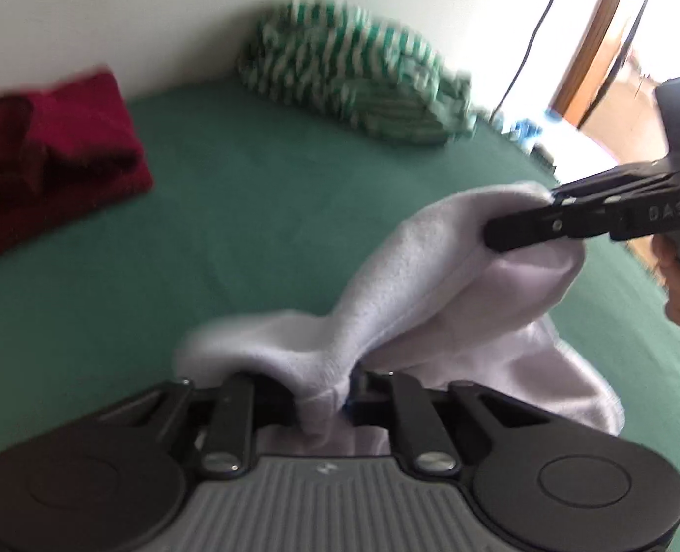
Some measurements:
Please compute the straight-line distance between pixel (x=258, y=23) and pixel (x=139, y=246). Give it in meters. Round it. 0.35
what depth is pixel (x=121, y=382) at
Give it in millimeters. 170
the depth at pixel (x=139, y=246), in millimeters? 229
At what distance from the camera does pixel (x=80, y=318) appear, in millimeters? 185
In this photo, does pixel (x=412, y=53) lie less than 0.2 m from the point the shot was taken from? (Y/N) N.
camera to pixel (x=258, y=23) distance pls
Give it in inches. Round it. 15
